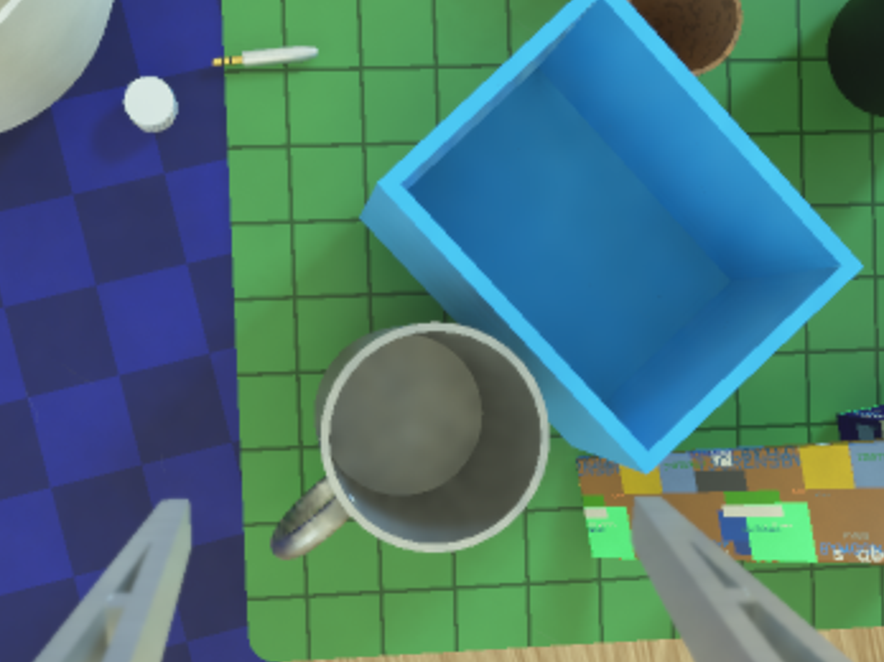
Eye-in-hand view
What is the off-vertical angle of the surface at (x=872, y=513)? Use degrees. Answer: 46 degrees
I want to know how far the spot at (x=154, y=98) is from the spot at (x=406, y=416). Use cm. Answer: 18.4 cm
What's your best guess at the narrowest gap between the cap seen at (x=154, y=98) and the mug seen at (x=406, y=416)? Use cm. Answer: 13.0 cm
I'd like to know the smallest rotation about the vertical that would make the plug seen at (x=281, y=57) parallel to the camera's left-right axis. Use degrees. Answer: 7 degrees
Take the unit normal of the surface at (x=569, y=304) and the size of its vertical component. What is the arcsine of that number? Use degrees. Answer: 90 degrees
